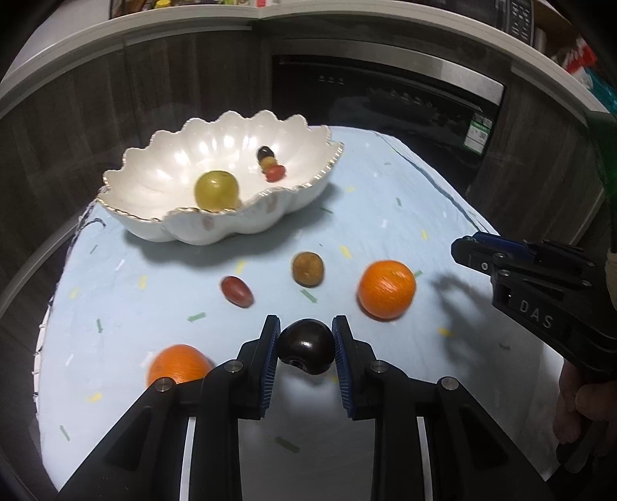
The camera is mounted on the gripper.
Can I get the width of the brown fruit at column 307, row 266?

25 millimetres

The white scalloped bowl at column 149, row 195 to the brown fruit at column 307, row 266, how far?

230 millimetres

